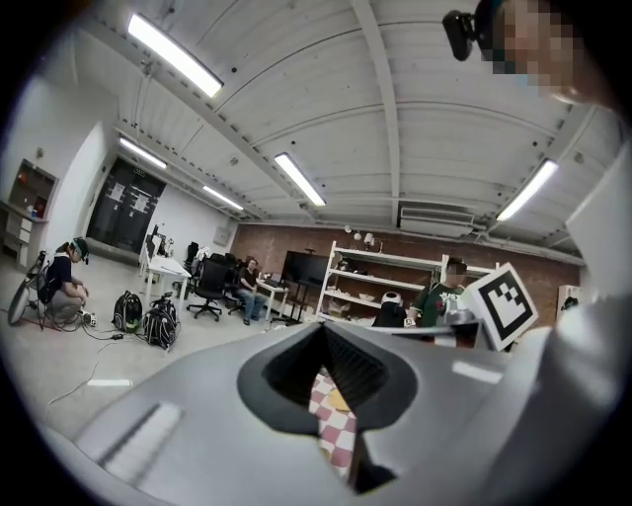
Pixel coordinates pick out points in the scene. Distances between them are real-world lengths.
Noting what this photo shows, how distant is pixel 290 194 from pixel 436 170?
2599 mm

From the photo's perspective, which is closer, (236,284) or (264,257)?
(236,284)

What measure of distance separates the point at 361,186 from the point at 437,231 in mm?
1741

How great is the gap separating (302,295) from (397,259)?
7.297 ft

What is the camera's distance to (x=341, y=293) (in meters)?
2.71

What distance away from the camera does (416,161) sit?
5.083 ft

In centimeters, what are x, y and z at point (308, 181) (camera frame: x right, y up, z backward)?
(-14.5, 104.6, -206.8)

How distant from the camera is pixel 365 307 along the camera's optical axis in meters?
2.72

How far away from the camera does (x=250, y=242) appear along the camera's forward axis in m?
5.02

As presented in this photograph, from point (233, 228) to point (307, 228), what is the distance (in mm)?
3404

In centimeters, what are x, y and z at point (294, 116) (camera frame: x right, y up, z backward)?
(-27.7, 159.7, -137.4)

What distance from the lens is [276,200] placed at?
139.03 inches

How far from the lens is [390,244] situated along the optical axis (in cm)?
304.2

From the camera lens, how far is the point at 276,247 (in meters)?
4.38

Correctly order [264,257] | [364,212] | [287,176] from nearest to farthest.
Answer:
1. [287,176]
2. [364,212]
3. [264,257]

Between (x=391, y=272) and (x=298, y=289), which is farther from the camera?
(x=298, y=289)

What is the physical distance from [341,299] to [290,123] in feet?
9.74

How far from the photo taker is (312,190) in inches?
87.40

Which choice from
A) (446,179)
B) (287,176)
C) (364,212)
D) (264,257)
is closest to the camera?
(446,179)

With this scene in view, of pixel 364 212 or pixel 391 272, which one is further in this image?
pixel 364 212

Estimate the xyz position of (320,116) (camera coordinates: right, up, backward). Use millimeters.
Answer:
(22, 1531, -1328)

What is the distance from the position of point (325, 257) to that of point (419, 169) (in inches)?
91.50

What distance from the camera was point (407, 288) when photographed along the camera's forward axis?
93.24 inches
